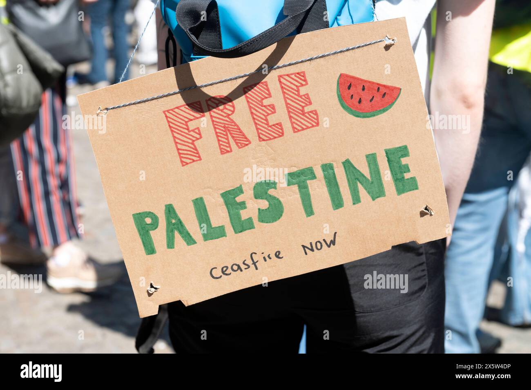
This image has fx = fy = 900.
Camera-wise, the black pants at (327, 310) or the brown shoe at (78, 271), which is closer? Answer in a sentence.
Weighing the black pants at (327, 310) against the brown shoe at (78, 271) for camera distance, the nearer is the black pants.
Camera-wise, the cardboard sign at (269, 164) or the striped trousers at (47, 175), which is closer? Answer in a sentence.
Weighing the cardboard sign at (269, 164) against the striped trousers at (47, 175) for camera distance, the nearer is the cardboard sign.
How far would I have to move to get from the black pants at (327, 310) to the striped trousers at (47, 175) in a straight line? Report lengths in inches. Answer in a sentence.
distance from the black pants at (327, 310) to the striped trousers at (47, 175) is roughly 57.9 in
